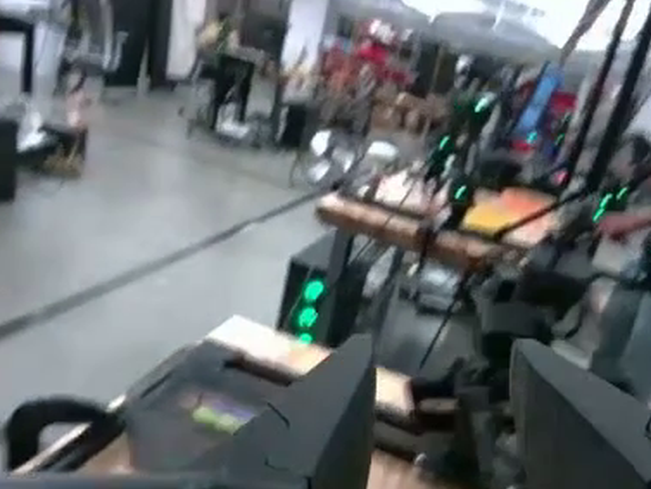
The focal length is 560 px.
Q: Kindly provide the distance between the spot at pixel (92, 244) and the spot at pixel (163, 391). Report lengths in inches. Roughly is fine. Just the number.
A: 111
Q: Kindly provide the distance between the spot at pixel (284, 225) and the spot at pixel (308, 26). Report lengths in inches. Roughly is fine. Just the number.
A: 79
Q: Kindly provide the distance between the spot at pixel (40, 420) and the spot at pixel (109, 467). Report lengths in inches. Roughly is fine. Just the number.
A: 3
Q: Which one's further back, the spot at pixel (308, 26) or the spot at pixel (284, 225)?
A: spot at pixel (308, 26)
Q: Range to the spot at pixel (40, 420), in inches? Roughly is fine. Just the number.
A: 23
